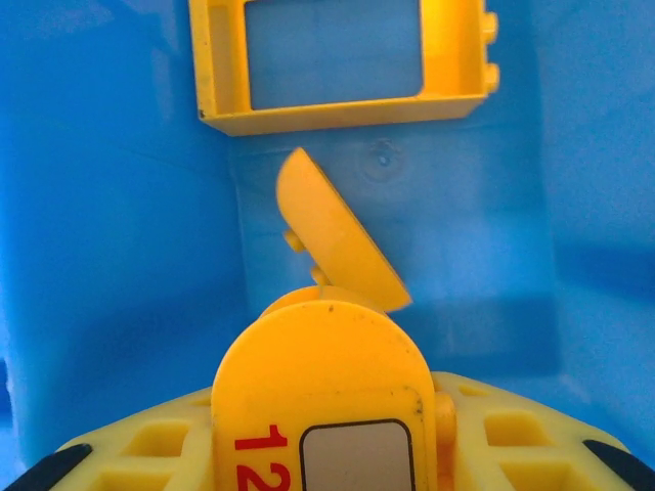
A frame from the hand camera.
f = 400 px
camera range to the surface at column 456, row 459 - 0.062 m
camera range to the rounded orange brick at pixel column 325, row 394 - 0.064 m
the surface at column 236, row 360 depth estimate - 0.064 m
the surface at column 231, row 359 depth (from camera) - 0.064 m
